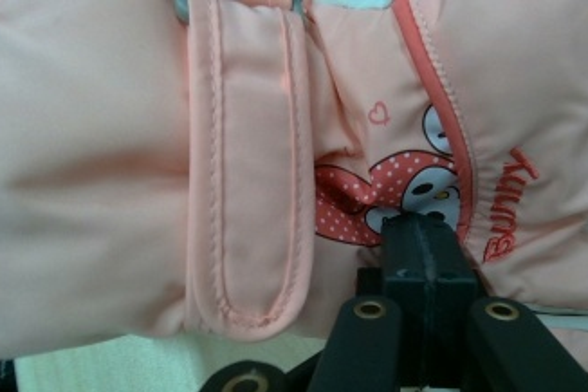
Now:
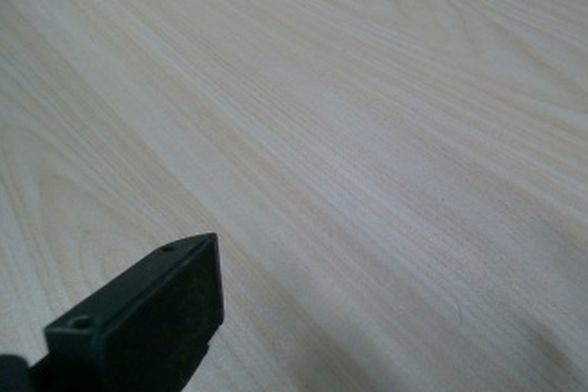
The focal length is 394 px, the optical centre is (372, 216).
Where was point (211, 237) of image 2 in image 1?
on the gripper
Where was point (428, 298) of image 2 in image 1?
out of view
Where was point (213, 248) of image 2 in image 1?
on the gripper
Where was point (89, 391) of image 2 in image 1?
on the gripper
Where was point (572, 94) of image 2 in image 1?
out of view
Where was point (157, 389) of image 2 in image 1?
on the gripper
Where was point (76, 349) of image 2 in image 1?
on the gripper
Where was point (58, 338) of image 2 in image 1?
on the gripper
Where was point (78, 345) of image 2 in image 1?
on the gripper
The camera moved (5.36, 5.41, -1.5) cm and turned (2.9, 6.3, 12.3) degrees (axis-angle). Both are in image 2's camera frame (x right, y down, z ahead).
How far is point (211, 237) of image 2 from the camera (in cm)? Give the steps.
Same point in image 1: it moves with the camera, so can't triangulate
Depth by eye ≈ 8.4 cm
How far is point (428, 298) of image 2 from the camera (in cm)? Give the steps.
Same point in image 1: out of view, so can't triangulate
Depth by eye ≈ 12.1 cm
